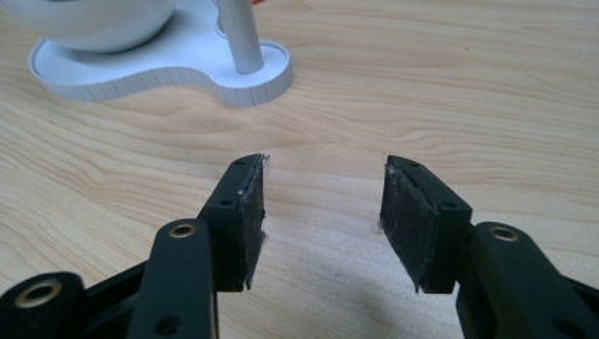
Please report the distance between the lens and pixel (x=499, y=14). Approximately 24.6 centimetres.
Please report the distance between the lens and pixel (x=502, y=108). Approximately 18.2 centimetres.
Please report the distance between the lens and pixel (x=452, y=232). Approximately 7.4 centimetres.
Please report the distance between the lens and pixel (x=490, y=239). Approximately 6.7 centimetres.
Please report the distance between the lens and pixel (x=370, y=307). Approximately 12.2 centimetres.
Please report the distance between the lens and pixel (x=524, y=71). Approximately 20.0 centimetres.
